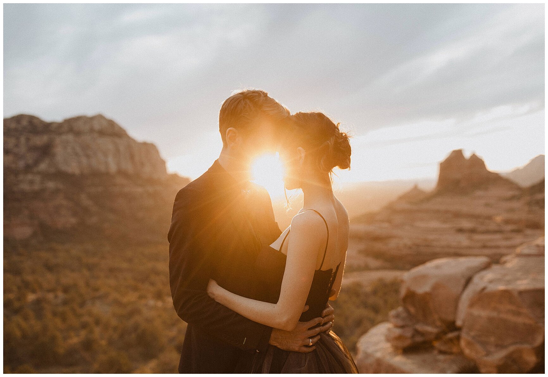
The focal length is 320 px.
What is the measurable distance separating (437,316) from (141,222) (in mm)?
33467

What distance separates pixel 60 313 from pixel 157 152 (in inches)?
1441

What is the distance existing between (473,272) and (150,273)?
18.1 metres

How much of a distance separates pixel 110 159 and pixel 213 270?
42.0 metres

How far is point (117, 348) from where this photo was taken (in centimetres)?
1036

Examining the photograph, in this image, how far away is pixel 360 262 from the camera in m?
30.1

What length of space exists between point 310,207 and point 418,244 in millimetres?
34471

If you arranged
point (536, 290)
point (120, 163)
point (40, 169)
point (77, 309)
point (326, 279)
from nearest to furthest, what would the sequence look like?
point (326, 279)
point (536, 290)
point (77, 309)
point (40, 169)
point (120, 163)

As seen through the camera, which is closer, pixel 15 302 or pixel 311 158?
pixel 311 158

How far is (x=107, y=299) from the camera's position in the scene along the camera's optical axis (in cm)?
1546

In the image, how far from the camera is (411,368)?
662cm

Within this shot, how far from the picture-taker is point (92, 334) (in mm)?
10625

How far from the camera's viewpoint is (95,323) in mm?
12258

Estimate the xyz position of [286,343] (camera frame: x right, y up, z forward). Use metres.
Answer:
(0.07, -0.91, 1.86)

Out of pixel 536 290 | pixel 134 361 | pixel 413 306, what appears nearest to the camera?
pixel 536 290

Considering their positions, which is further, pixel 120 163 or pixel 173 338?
pixel 120 163

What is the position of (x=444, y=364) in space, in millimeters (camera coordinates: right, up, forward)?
(3555, -3654, 6613)

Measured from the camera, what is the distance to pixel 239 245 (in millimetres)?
1936

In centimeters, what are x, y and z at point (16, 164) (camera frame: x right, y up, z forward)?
(-2660, 250, 3281)

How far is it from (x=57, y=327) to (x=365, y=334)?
1078cm

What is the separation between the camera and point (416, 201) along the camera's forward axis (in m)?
49.0

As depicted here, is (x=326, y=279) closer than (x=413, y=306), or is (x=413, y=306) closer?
(x=326, y=279)

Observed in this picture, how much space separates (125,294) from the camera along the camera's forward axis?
1595 centimetres
